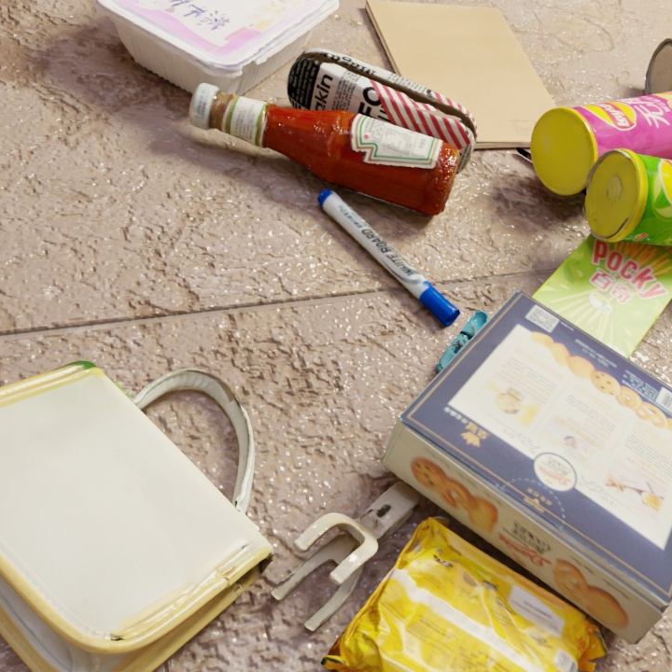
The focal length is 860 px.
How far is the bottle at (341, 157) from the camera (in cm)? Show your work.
Opposite edges: (191, 99), (452, 183)
Physical size: about 21.3 cm
Size in pixels = sqrt((452 - 191)^2 + (183 - 99)^2) = 274 px
Depth = focal length * physical size / size in pixels = 860 * 21.3 / 274 = 66.9 cm
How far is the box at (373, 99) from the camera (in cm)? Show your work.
Opposite edges: (290, 69), (475, 141)
Physical size: about 16.2 cm
Size in pixels = sqrt((475 - 290)^2 + (141 - 69)^2) = 199 px
Depth = focal length * physical size / size in pixels = 860 * 16.2 / 199 = 70.0 cm
